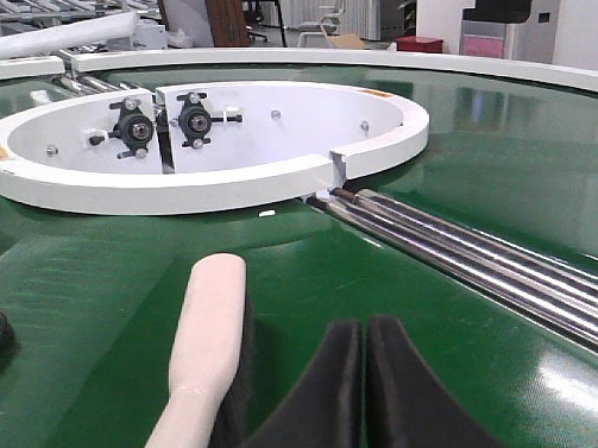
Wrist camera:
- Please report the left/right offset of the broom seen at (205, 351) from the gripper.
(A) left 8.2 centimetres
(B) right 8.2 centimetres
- (A) left 8.2 centimetres
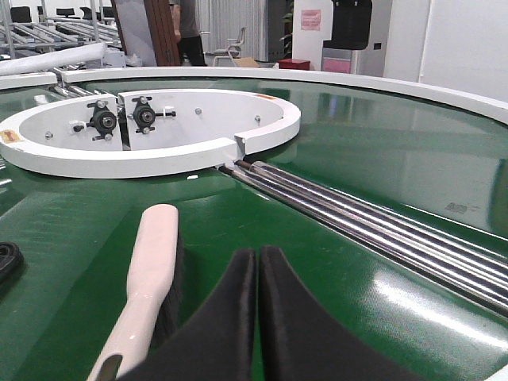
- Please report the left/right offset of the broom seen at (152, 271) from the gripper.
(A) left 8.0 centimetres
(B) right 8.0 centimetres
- (A) left 8.0 centimetres
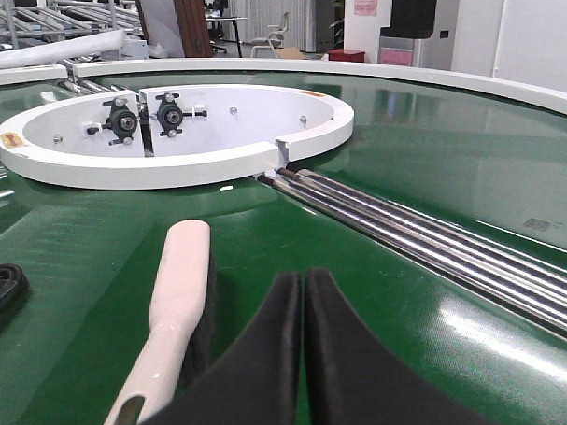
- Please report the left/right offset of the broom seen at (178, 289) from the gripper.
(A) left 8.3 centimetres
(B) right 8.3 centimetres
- (A) left 8.3 centimetres
